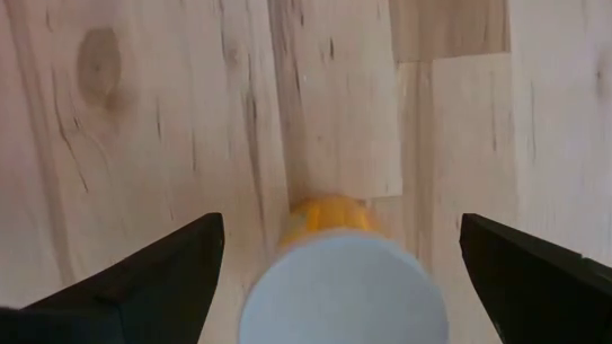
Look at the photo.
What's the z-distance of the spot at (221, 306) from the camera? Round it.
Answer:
15 centimeters
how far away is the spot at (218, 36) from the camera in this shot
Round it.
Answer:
13 centimeters
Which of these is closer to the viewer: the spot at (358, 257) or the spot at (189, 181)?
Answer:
the spot at (358, 257)
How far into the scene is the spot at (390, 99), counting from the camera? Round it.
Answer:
14 centimeters
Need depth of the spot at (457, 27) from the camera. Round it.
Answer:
13 centimeters
